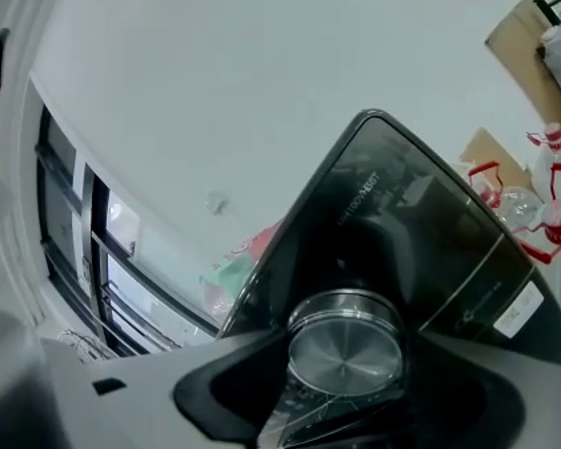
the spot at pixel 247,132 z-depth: 33.9 inches.
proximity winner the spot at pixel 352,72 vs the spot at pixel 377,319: The spot at pixel 377,319.
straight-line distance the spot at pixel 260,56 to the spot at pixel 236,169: 19.6 inches.
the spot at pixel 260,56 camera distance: 29.2 inches.
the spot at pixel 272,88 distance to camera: 30.4 inches.
